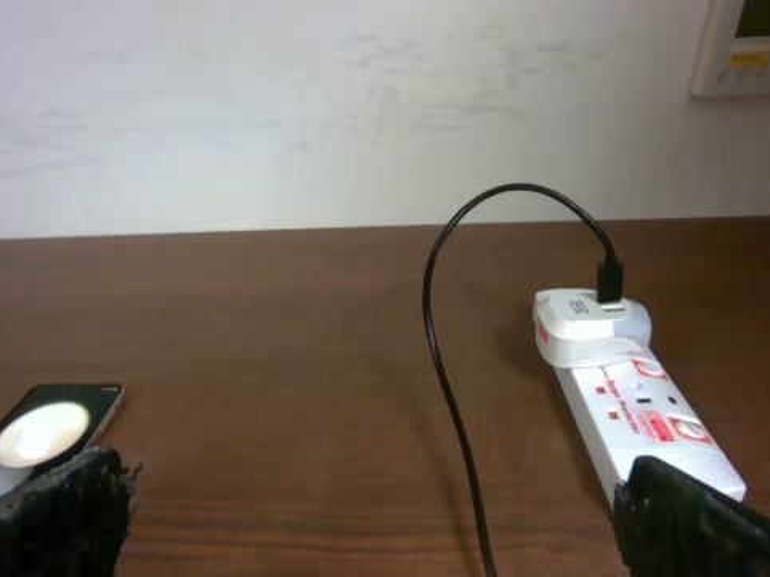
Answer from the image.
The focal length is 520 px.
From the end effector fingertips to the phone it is 13.3 inches.
